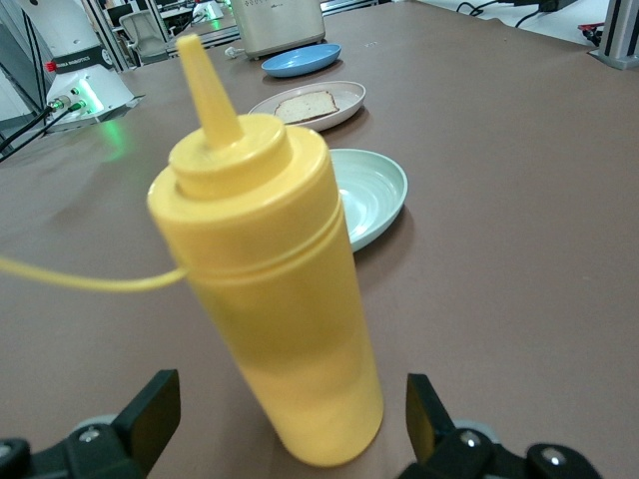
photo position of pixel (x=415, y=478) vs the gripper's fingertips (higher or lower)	Lower
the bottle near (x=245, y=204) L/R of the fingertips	Left
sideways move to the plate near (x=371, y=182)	0.066 m to the right
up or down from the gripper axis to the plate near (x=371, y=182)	Up
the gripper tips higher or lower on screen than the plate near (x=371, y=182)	Lower
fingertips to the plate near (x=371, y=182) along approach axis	0.254 m
